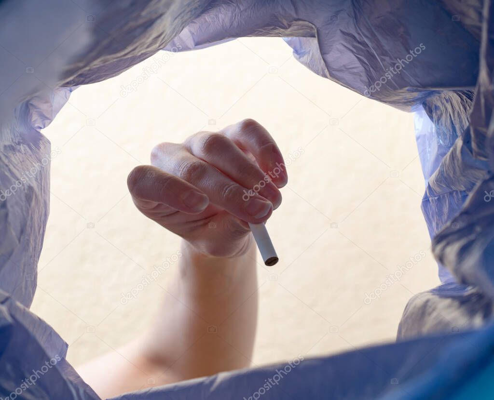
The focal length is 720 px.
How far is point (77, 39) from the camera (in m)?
0.337
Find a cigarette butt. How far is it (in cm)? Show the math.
Location: (264, 244)
Edge pixels: (255, 223), (273, 265)
Apparent size = sqrt((273 - 255)^2 + (265 - 223)^2) = 46 px
Actual size ≈ 2.4 cm
Depth = focal length * actual size / apparent size = 720 * 2.4 / 46 = 37.6 cm
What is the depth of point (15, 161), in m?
0.363
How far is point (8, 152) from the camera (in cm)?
35.8
